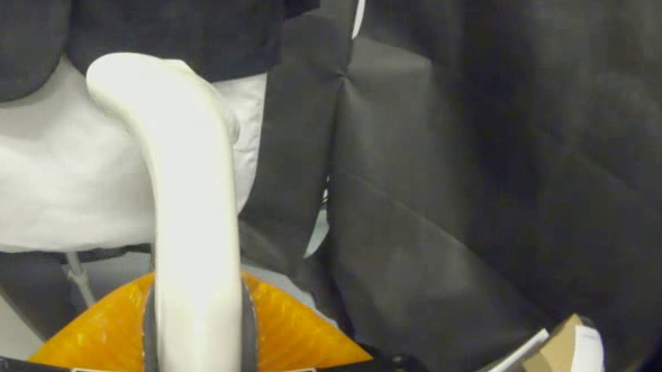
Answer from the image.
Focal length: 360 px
Q: how far is the spot at pixel (479, 172) from the white shirt located at (26, 174) in real life
In centimetres, please.
A: 76.9
Q: Any idea how far the spot at pixel (295, 82) is from the spot at pixel (33, 202) (centimetres)?
A: 73.3
Q: Depth to the white shirt located at (26, 174), please. In centimetres, please.
A: 24.9
Q: Depth to the spot at pixel (479, 172), please. In centimetres, please.
A: 72.9
